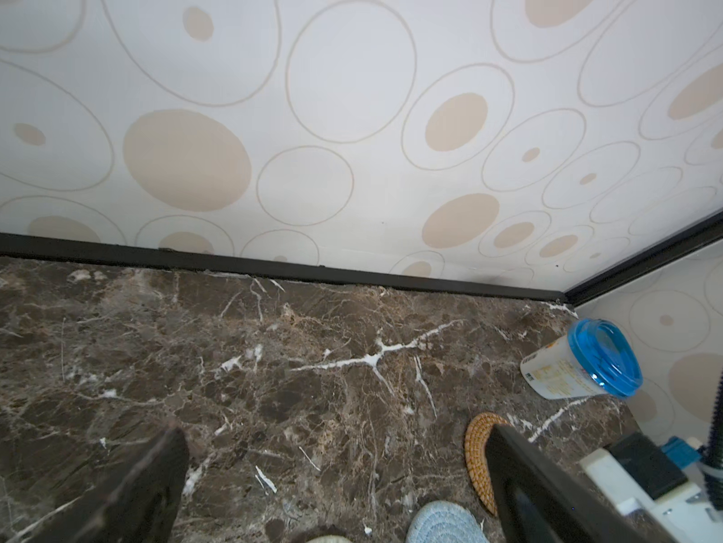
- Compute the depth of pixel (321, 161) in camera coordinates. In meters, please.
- Looks like 0.297 m.
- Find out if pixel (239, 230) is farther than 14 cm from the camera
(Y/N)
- Y
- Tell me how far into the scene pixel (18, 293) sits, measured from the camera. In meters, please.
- Its depth is about 0.234 m.
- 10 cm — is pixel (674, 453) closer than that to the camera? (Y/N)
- N
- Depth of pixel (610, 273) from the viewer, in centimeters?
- 65.1 cm from the camera.
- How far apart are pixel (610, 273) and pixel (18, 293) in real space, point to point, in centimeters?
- Around 89.1 cm, point to point.
